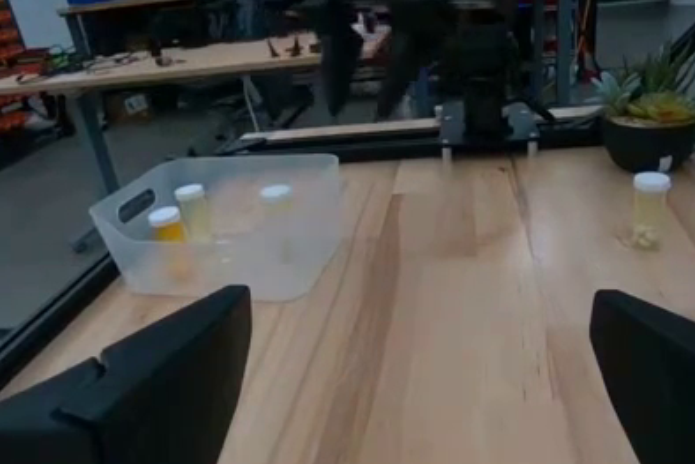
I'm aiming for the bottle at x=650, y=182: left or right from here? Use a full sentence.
Relative to the gripper, the bottle at x=650, y=182 is on the right.
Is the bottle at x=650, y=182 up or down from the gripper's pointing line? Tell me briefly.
The gripper should go down.
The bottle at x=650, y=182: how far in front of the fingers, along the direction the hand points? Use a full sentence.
Ignoring sideways offset, the bottle at x=650, y=182 is ahead of the fingertips along the gripper's axis by 34 cm.
